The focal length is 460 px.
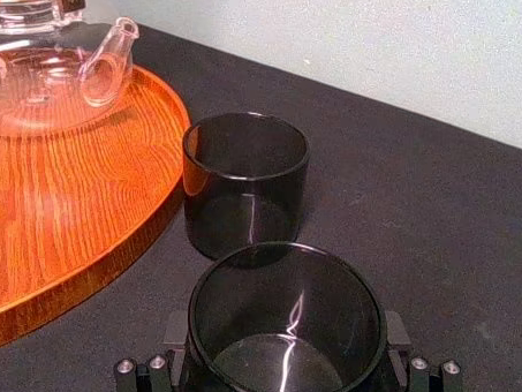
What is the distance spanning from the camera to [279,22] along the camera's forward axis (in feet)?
1.47

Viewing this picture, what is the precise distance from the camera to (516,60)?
0.35 meters

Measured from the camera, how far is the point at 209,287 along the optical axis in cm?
17.8

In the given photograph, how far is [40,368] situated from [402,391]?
0.15 metres

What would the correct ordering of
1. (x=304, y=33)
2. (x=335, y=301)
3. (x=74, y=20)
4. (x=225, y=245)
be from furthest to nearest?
(x=304, y=33) > (x=74, y=20) > (x=225, y=245) > (x=335, y=301)

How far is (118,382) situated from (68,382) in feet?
0.19

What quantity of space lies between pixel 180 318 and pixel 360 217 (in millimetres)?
150

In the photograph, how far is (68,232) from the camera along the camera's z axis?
0.25m

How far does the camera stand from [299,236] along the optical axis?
268 millimetres

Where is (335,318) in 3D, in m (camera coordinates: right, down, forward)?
(0.031, 0.051, 0.187)

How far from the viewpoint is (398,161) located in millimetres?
338

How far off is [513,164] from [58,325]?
0.33 metres

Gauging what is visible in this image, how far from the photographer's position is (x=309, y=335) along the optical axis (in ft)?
0.65

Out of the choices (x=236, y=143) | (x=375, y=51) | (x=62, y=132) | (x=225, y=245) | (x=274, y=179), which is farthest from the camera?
(x=375, y=51)

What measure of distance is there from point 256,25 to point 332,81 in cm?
9.9

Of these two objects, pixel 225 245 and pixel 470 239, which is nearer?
pixel 225 245

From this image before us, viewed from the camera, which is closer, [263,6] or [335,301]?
[335,301]

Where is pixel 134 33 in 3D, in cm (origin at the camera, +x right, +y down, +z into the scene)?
(-7.9, -10.2, 28.2)

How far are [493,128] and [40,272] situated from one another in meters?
0.36

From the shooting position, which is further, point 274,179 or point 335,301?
point 274,179

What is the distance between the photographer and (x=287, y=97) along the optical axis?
0.41 meters

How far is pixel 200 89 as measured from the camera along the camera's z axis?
419 millimetres

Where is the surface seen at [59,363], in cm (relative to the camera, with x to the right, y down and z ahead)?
(-8.7, 7.2, 19.6)
